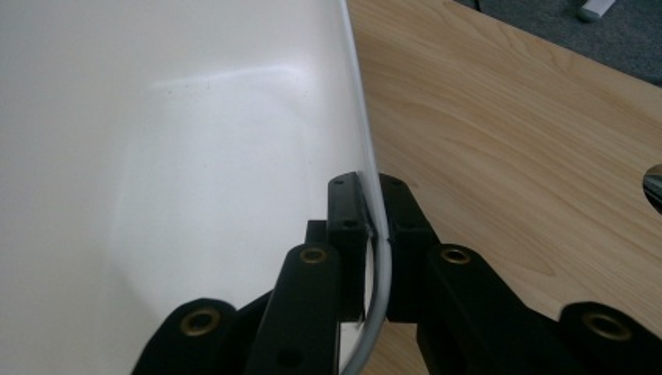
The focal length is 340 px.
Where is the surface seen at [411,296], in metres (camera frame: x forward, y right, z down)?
(0.078, 0.019, 0.025)

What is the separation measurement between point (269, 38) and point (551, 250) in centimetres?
24.6

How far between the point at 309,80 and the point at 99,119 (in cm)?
15.5

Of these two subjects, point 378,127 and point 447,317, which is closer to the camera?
point 447,317

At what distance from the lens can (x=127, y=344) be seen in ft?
0.650

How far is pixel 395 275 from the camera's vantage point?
7.8 cm

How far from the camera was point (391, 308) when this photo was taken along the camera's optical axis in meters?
0.079

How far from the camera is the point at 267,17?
249 millimetres

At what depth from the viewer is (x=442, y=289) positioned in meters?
0.063

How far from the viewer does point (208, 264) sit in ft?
0.705

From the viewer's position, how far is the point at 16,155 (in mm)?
191

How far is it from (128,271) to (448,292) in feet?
0.724

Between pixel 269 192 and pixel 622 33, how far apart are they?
1.439 m

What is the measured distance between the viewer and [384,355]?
0.191m

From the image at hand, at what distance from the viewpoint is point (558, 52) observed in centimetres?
28.9

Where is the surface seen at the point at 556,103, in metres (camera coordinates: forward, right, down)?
(0.265, 0.178, -0.065)

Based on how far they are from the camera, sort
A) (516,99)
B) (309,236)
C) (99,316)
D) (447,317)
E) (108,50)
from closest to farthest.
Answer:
(447,317), (309,236), (99,316), (108,50), (516,99)

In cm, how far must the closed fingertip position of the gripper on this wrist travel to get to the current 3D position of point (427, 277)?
4.5

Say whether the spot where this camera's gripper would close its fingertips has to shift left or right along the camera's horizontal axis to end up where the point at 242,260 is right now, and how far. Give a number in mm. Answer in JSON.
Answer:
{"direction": "left", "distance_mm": 64}

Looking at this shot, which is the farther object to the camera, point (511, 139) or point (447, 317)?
point (511, 139)

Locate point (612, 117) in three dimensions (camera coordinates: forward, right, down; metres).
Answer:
(0.255, 0.214, -0.052)

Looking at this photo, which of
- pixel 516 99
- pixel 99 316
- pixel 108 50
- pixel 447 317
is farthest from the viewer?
pixel 516 99

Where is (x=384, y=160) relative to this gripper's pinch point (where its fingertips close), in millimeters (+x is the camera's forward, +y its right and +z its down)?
(138, 31, -26)

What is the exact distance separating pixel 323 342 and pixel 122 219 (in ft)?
0.764

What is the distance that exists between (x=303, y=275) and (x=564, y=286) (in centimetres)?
20.5

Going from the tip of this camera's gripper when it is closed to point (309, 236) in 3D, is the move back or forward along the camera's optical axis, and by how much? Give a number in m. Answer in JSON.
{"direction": "back", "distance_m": 0.027}

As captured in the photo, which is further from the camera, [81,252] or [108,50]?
[108,50]
